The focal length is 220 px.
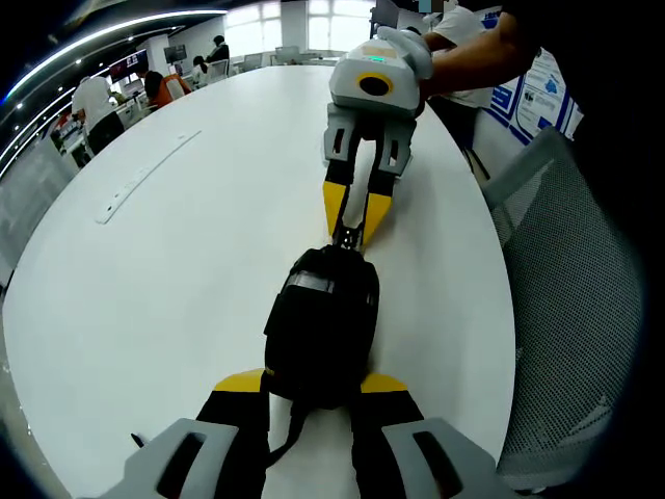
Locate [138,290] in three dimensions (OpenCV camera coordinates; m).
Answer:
(-0.196, 0.028, 0.179)

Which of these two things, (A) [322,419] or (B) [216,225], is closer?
(A) [322,419]

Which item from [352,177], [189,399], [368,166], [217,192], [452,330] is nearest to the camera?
[189,399]

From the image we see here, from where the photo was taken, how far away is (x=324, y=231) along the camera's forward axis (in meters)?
0.223

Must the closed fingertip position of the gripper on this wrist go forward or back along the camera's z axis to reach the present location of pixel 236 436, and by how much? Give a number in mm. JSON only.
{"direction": "back", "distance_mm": 63}

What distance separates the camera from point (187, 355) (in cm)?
15.1

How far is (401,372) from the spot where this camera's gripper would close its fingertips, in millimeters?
74

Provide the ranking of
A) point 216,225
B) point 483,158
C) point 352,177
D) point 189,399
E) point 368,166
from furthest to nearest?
point 483,158, point 368,166, point 216,225, point 352,177, point 189,399

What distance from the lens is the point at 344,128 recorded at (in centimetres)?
18.5

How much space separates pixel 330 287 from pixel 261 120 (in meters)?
0.473

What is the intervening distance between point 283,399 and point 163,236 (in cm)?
22.4

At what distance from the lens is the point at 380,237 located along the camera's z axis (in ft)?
0.722

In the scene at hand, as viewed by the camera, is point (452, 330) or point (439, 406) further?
point (452, 330)

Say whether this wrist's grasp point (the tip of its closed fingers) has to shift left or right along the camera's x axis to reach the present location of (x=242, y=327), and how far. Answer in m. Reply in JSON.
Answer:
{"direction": "left", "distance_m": 0.066}

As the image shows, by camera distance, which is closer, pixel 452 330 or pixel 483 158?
pixel 452 330

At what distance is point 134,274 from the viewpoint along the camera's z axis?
188 millimetres

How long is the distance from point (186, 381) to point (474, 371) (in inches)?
9.76

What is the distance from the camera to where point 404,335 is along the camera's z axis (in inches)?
6.55

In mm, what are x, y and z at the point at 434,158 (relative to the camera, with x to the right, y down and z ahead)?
(209, -193, 329)

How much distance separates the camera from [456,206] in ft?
0.846

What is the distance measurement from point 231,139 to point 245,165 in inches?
4.78

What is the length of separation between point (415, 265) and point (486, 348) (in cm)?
11.4

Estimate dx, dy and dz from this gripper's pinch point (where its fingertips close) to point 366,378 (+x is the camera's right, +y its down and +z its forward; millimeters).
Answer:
(18, -6, -25)

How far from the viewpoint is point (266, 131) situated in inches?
14.20

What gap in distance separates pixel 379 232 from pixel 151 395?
276mm

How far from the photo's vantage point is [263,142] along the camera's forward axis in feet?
1.087

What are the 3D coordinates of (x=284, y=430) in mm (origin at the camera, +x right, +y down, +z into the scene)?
(-26, 120, 125)
